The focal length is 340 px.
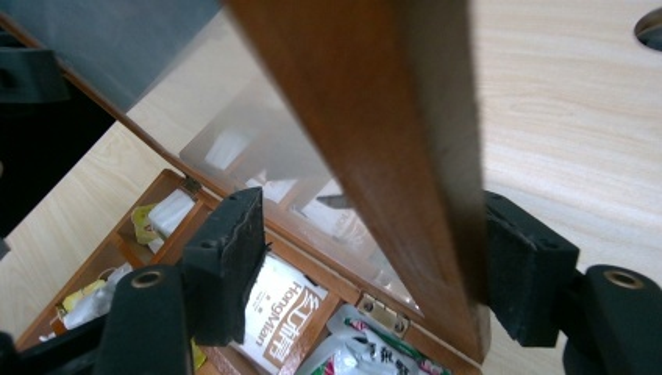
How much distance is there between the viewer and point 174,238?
0.750 ft

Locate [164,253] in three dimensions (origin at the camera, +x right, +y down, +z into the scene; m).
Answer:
(-0.110, 0.044, 0.225)

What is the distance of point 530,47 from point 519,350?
217 mm

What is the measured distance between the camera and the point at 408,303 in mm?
148

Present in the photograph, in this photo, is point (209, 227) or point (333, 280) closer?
point (209, 227)

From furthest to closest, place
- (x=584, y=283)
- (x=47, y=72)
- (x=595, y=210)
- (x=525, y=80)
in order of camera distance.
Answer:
(x=525, y=80) → (x=595, y=210) → (x=47, y=72) → (x=584, y=283)

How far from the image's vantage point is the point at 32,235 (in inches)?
16.18

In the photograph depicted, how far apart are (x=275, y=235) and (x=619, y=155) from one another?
20.2cm

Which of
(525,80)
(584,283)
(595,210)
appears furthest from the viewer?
(525,80)

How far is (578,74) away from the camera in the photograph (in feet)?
0.753

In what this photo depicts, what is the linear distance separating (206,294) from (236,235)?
1.4cm

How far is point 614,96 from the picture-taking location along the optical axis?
0.695ft

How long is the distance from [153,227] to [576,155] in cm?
28.8

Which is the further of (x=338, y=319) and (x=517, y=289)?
(x=338, y=319)

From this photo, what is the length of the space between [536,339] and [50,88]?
0.209m

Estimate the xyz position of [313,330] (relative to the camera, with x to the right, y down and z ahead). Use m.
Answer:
(-0.008, 0.067, 0.158)

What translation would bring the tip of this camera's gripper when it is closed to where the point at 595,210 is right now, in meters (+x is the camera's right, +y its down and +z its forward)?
(0.136, 0.006, 0.071)

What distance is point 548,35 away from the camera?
25.7 centimetres

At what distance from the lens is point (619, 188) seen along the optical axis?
0.184 meters

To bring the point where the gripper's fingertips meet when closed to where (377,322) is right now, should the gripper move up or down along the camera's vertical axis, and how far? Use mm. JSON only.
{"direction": "down", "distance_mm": 53}

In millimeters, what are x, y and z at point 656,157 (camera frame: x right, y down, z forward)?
(179, -16, 185)

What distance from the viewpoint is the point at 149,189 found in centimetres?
26.9

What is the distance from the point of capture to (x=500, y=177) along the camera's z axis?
214 mm

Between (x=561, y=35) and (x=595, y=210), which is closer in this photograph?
(x=595, y=210)

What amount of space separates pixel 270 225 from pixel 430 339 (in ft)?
0.351

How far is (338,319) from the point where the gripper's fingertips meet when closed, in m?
0.073

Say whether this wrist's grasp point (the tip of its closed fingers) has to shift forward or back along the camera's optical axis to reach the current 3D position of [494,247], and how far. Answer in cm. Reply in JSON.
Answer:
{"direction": "back", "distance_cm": 3.3}
